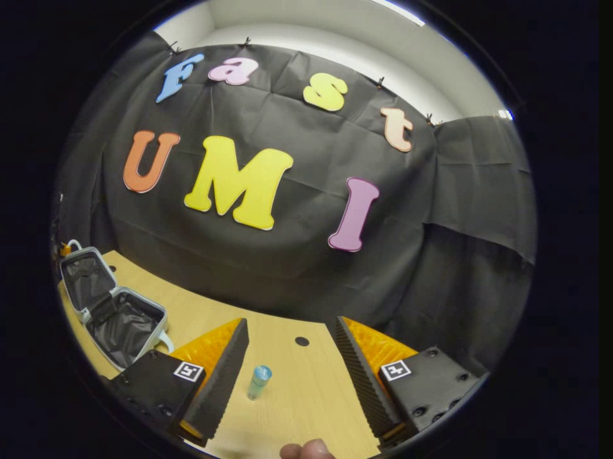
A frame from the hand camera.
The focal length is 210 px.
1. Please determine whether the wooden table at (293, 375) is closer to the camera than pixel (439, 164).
yes
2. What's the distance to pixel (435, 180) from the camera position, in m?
Its depth is about 0.93 meters.
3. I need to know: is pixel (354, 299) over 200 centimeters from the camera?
no
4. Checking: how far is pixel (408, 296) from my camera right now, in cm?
I'd estimate 89 centimeters.
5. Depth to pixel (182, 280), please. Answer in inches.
Approximately 29 inches.
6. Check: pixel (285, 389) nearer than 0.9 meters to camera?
yes
